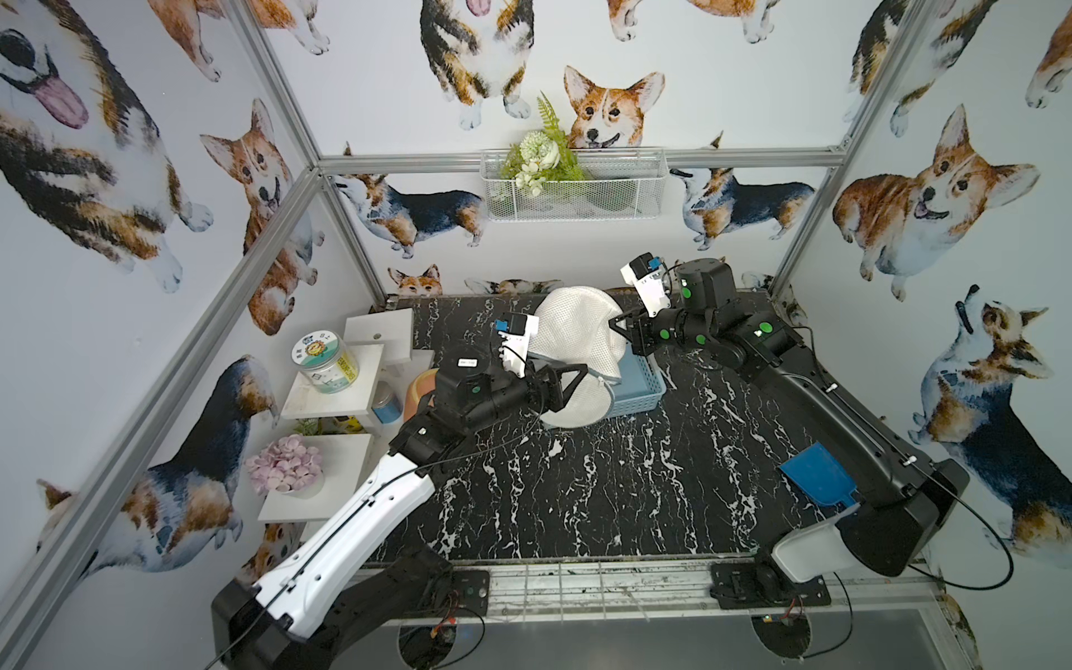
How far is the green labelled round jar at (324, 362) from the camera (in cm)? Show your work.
Opposite edges: (304, 382), (345, 341)
True size ≈ 9.9 cm
Apparent size = √((345 − 304)² + (382 − 341)²) = 58 px
Focal length ≈ 420 px
Distance = focal length × true size / apparent size = 420 × 9.9 / 58 = 71.7 cm
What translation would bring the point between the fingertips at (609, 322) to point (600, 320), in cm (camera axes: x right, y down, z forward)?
-1.8, -0.3, -1.4
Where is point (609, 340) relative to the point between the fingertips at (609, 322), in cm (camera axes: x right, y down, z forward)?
0.1, 3.1, 0.8
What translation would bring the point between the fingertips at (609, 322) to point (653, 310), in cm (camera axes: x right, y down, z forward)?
5.5, -1.6, -9.4
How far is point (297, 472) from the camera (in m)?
0.646
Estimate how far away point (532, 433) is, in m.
0.955
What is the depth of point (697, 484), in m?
0.880
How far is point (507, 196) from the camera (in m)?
0.882
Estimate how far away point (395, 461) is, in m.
0.493
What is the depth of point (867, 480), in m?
0.441
